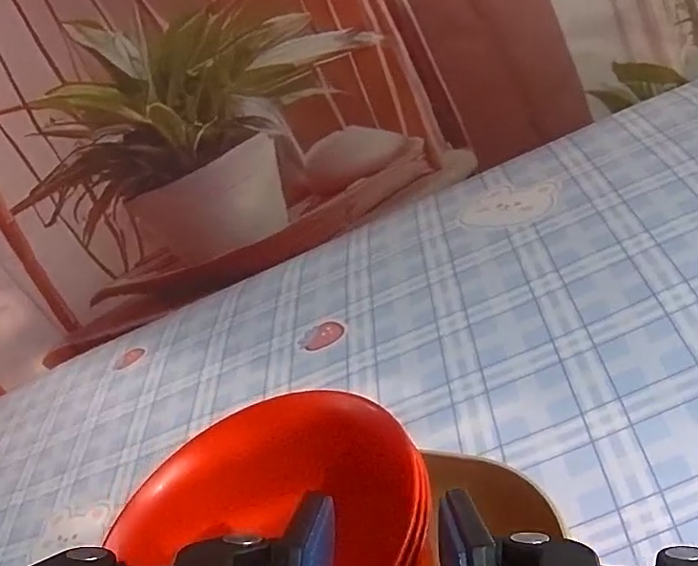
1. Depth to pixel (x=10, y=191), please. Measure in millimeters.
roughly 628mm
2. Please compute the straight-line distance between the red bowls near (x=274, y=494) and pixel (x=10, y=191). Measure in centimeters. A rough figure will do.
roughly 55cm
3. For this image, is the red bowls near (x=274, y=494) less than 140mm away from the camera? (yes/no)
no
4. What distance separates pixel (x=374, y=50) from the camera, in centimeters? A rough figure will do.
roughly 59cm
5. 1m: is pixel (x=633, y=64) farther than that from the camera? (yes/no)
no
